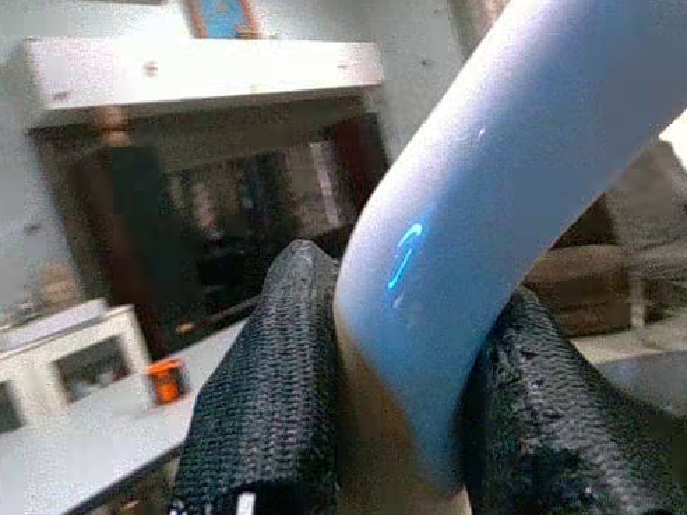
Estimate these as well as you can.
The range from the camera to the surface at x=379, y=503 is 8.0 centimetres.
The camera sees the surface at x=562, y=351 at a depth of 6.6 centimetres.
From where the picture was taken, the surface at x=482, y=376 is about 6.8 centimetres away.
